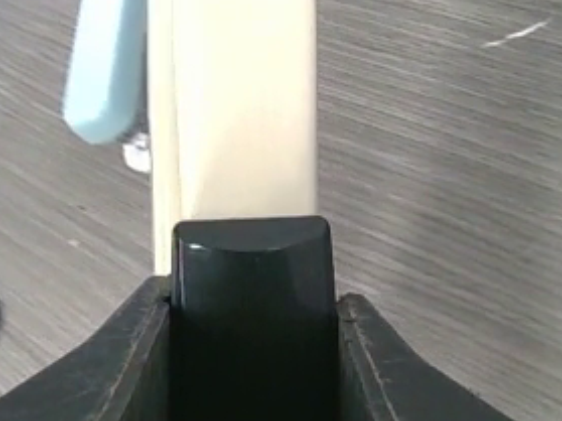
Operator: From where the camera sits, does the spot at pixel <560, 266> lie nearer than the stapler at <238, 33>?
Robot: nope
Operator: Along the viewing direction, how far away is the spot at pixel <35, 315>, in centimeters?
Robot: 37.9 centimeters
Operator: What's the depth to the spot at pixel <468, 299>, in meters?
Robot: 0.277 meters
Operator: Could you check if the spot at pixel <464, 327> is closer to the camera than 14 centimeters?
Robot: nope
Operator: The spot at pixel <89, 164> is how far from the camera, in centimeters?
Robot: 38.8 centimeters
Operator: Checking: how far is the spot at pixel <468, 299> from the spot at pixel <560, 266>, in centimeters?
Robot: 3.3 centimeters
